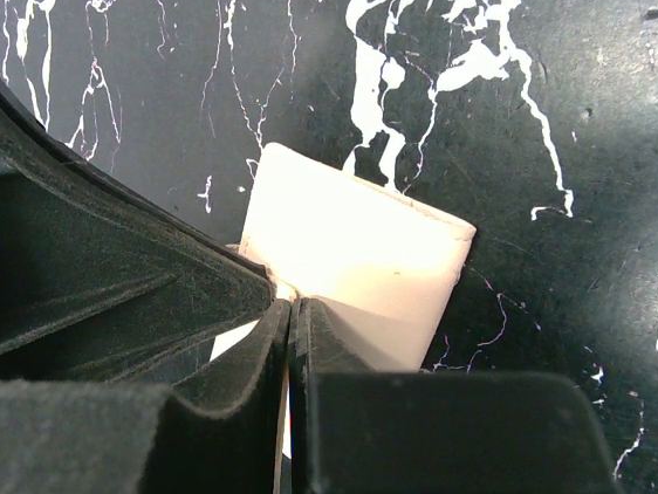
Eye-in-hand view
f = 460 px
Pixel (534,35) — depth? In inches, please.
4.6 inches
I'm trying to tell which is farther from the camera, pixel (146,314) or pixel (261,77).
Pixel (261,77)
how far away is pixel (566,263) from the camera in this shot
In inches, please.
4.8 inches
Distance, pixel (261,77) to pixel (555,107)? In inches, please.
3.8 inches
